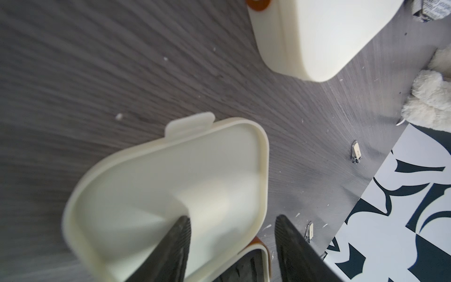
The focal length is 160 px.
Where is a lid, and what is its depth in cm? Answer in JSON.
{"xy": [196, 173], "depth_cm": 9.2}
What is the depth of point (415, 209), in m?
0.53
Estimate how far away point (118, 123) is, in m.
0.06
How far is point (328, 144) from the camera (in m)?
0.20
